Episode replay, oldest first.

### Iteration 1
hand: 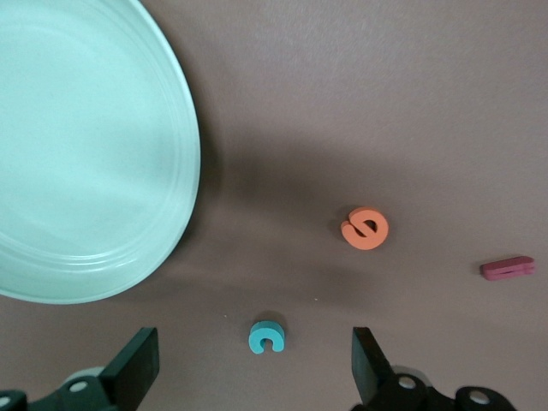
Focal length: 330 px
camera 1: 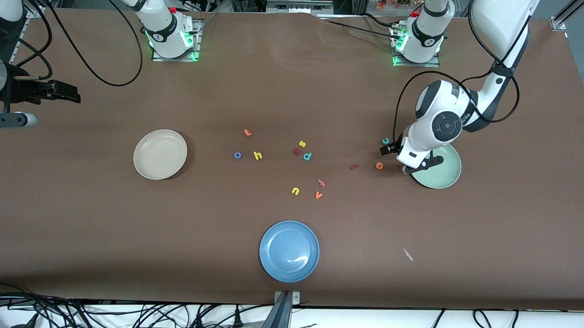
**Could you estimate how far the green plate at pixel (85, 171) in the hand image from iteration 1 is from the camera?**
The green plate at pixel (85, 171) in the hand image from iteration 1 sits about 20.0 centimetres away.


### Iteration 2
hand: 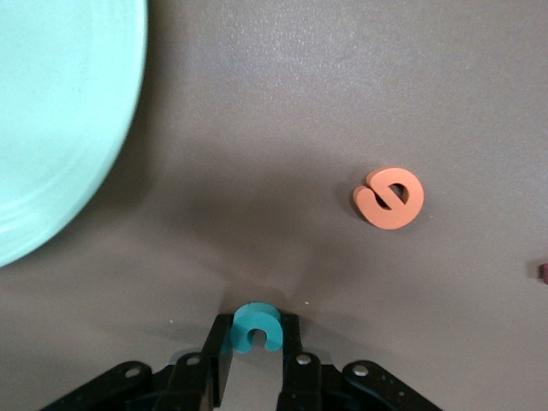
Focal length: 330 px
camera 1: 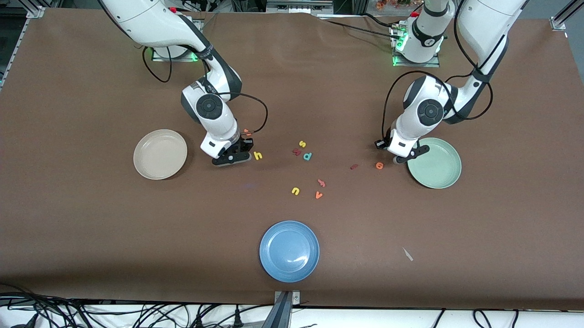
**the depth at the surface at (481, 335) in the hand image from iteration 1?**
It's about 22.3 centimetres away.

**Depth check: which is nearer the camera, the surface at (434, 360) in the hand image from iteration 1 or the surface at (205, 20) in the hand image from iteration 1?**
Pretty sure it's the surface at (205, 20) in the hand image from iteration 1.

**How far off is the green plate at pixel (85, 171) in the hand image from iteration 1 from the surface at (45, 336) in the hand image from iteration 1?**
Roughly 14.1 centimetres.

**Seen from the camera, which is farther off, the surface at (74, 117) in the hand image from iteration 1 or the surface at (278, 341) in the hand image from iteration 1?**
The surface at (278, 341) in the hand image from iteration 1 is deeper.

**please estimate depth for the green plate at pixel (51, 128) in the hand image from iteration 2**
The green plate at pixel (51, 128) in the hand image from iteration 2 sits about 12.9 centimetres away.

